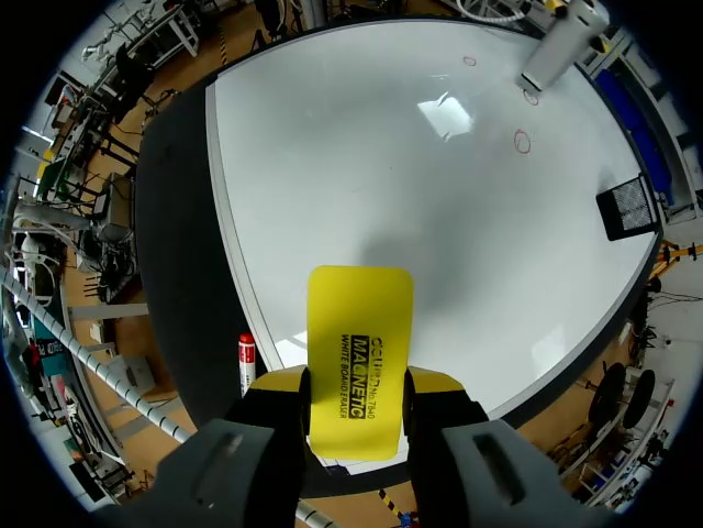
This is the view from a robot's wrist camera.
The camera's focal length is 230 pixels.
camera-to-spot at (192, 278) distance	0.20 meters
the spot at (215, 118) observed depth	0.22 meters
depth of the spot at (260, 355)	0.20 meters
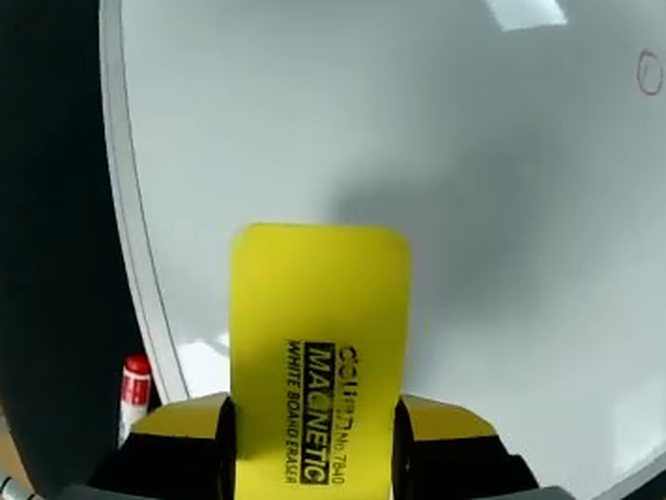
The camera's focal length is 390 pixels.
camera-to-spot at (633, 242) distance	0.18 meters
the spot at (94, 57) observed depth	0.20 meters
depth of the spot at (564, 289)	0.19 meters
